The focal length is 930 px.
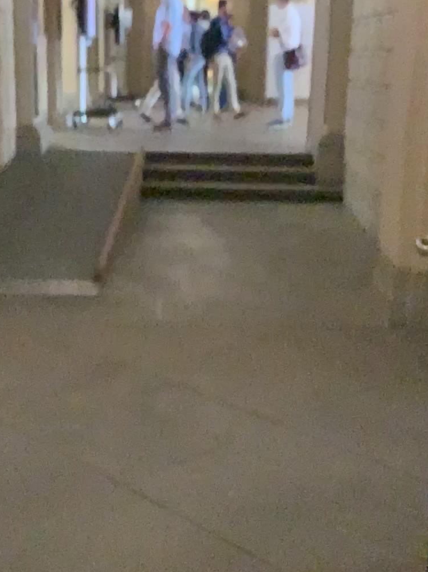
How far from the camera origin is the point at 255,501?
310cm

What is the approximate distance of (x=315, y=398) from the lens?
4.02 metres

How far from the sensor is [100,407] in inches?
152

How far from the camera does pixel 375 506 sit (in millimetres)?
3090

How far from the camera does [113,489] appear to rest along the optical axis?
3.15 m

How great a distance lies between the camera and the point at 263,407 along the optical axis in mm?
3916
